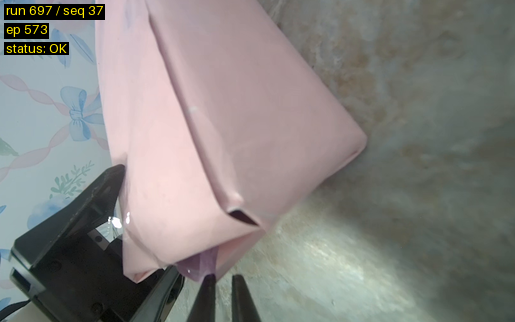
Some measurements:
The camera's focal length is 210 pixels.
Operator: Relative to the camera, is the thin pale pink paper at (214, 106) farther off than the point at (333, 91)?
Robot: No
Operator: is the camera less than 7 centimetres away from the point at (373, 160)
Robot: No
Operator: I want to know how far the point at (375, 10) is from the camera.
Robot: 9.8 centimetres from the camera.
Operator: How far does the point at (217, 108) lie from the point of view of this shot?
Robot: About 5.9 centimetres.
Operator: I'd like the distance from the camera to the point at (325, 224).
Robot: Estimated at 12.0 centimetres.
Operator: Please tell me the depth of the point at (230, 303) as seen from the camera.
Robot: Maybe 18.9 centimetres.
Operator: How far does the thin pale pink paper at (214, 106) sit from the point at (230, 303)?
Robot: Approximately 18.7 centimetres.
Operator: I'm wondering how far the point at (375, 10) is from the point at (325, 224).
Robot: I get 9.3 centimetres.
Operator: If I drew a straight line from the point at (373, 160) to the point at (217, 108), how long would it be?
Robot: approx 7.6 centimetres
